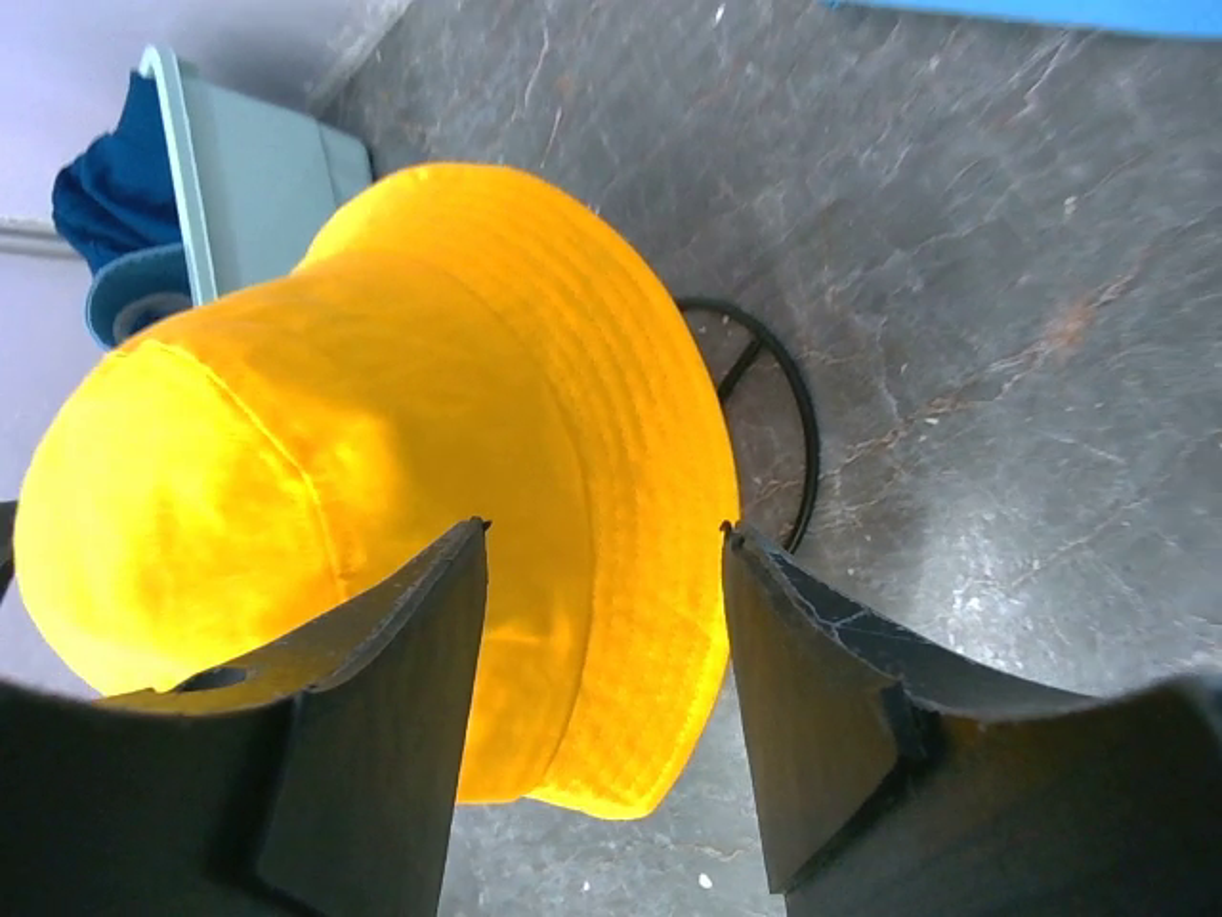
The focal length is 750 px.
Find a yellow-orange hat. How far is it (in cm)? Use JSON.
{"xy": [468, 352], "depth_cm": 21.4}
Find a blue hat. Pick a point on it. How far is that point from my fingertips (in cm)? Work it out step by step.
Where the fingertips would meet: pixel (601, 545), depth: about 14.9 cm
Blue hat: pixel (142, 287), depth: about 42.9 cm
Forward = object depth - fingertip depth = 42.9 - 14.9 = 28.0 cm
Right of the fingertips: about -27.1 cm
Down from the fingertips: about -11.8 cm
Straight-line distance = sqrt(forward^2 + right^2 + down^2) = sqrt(28.0^2 + (-27.1)^2 + (-11.8)^2) = 40.7 cm
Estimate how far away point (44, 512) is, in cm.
18.5
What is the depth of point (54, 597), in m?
0.18
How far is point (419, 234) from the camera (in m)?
0.24
